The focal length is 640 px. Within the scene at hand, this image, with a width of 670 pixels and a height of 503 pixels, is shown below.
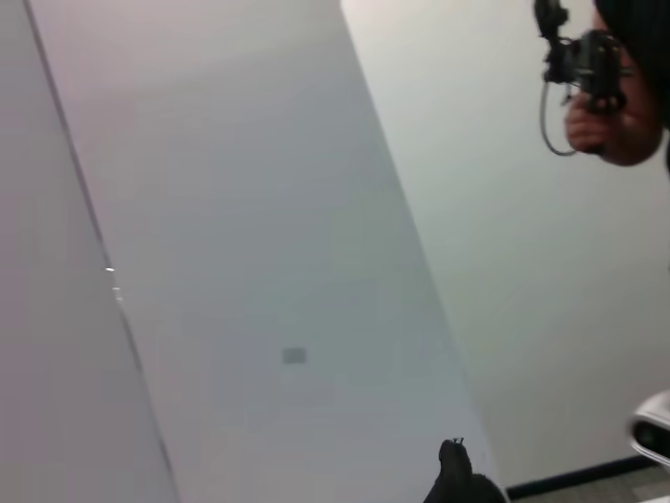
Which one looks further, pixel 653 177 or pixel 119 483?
pixel 653 177

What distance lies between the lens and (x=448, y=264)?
222.4cm

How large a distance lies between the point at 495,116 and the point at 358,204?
59.71 inches

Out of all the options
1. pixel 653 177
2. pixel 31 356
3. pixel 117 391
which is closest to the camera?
pixel 31 356

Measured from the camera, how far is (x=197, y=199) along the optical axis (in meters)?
0.854

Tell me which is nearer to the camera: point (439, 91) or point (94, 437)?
point (94, 437)

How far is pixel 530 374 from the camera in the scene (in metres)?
2.199

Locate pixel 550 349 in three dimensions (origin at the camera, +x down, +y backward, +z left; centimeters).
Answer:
(32.5, -219.2, -75.8)

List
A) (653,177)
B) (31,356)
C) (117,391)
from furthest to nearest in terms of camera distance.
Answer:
1. (653,177)
2. (117,391)
3. (31,356)

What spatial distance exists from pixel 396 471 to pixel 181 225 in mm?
425

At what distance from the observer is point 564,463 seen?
7.193 ft

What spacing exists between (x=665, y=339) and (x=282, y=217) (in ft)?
5.896

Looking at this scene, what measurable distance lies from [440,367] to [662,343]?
165.8cm

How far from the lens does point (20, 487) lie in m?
0.589

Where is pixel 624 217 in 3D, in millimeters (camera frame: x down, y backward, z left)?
(-125, -2162, -995)

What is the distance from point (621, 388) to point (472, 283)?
60.0 centimetres

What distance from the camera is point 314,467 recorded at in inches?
32.65

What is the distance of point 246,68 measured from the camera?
850mm

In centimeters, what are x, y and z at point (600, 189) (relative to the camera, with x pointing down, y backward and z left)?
(-22.1, -216.9, -91.8)

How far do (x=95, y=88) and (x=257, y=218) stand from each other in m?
0.283

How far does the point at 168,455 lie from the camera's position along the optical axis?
2.787 feet

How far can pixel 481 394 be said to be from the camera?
221.5 centimetres

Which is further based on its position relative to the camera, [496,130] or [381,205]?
[496,130]
